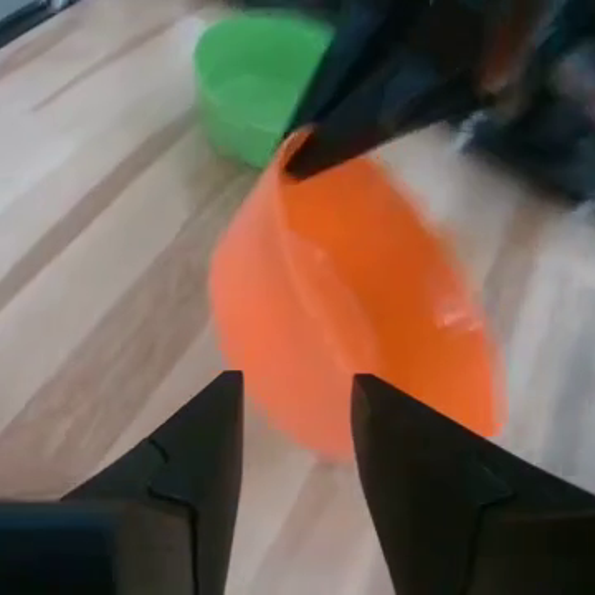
distance camera to the green bowl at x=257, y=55: 39.2 cm.
the green bowl offset left or right of the gripper: 0.6 cm to the left.
